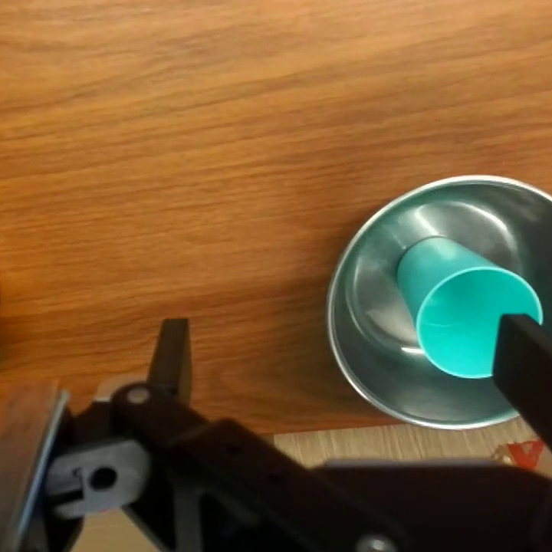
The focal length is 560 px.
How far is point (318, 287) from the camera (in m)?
0.310
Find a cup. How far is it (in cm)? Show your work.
Pixel: (461, 292)
Edge pixels: (419, 343), (495, 264)
Size in pixels = sqrt((495 - 419)**2 + (343 - 264)**2) = 110 px
Real size ~ 4.6 cm
Distance = focal length * real size / size in pixels = 560 * 4.6 / 110 = 23.4 cm
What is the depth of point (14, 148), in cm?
29.9
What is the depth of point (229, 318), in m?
0.320
